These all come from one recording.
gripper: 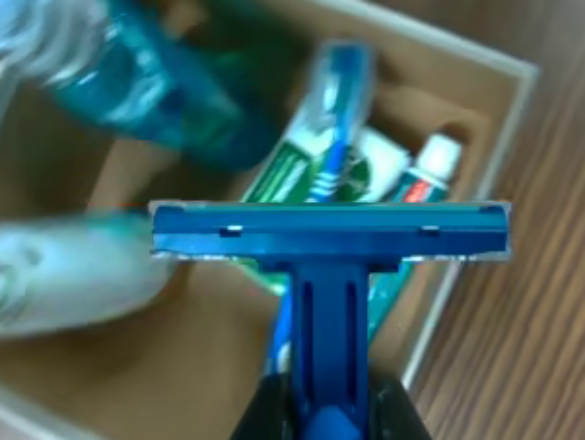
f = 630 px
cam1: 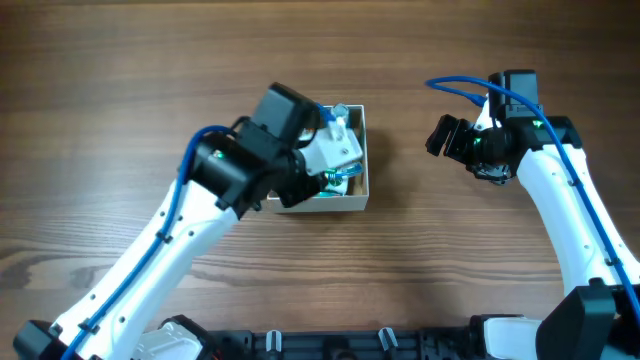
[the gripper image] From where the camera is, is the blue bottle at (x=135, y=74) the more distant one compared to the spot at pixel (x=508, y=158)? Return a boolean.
false
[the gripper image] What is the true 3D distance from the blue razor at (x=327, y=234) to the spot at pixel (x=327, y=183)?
About 20.0 centimetres.
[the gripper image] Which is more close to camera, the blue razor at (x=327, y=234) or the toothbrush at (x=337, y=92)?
Pretty sure it's the blue razor.
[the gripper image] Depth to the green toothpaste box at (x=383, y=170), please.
Roughly 28.5 centimetres from the viewpoint.
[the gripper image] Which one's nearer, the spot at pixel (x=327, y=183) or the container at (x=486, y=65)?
Pretty sure it's the container at (x=486, y=65).
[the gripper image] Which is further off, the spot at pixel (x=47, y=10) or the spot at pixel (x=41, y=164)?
The spot at pixel (x=41, y=164) is the more distant one.
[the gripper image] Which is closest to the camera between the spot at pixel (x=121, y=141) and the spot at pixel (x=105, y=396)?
The spot at pixel (x=105, y=396) is nearer the lens.
